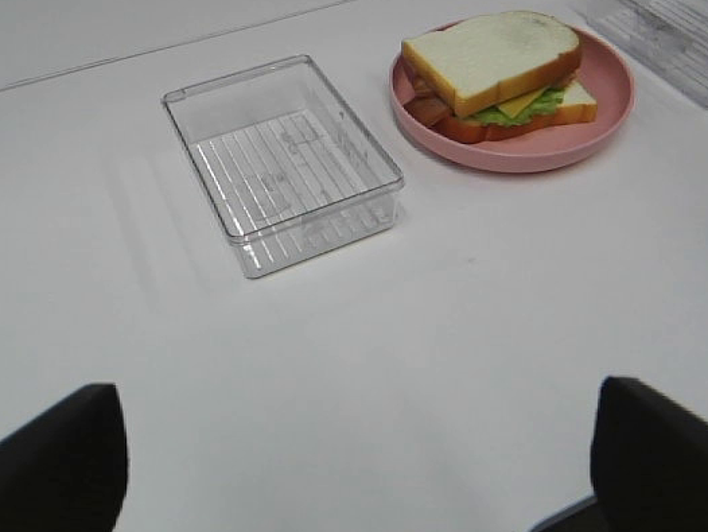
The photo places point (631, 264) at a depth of 47.1 cm.
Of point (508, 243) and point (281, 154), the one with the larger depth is point (281, 154).
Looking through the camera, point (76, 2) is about 76.3 cm away.
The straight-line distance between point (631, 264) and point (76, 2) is 66.4 cm.
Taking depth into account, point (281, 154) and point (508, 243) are 20.8 cm apart.
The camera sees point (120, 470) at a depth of 11.9 cm.
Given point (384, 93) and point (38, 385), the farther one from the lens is point (384, 93).
